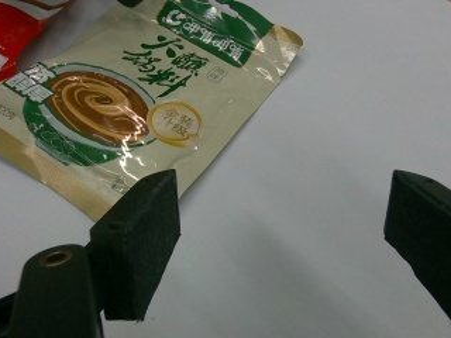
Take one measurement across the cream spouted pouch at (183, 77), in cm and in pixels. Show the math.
True span ≈ 17.9 cm
Endpoints: (28, 173), (272, 24)
Span in the image = sqrt((272 - 28)^2 + (173 - 24)^2) = 286 px
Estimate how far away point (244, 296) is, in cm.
13.2
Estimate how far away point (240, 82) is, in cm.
20.0
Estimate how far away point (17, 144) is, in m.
0.146
